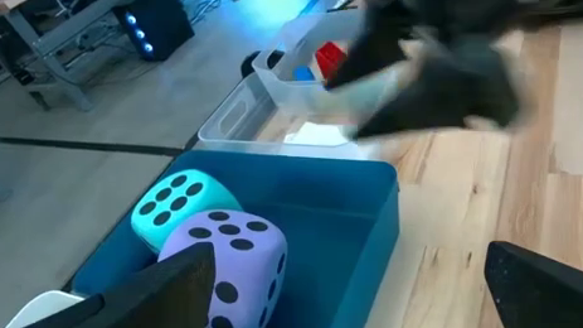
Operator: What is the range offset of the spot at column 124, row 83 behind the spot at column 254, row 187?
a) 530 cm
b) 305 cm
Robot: b
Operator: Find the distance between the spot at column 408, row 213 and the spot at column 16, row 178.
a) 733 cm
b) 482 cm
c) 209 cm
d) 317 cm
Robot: d
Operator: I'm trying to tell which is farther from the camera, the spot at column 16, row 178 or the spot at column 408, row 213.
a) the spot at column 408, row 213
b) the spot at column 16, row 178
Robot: b
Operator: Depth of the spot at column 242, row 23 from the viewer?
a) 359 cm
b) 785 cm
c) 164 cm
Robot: a
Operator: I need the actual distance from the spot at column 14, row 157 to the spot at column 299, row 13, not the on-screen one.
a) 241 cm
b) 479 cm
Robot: a
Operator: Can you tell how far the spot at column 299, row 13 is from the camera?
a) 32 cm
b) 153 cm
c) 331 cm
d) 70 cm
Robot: c
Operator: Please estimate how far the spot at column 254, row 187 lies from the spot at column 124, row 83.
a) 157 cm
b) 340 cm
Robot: b
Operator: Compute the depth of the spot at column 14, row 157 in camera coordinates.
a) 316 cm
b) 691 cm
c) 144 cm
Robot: a
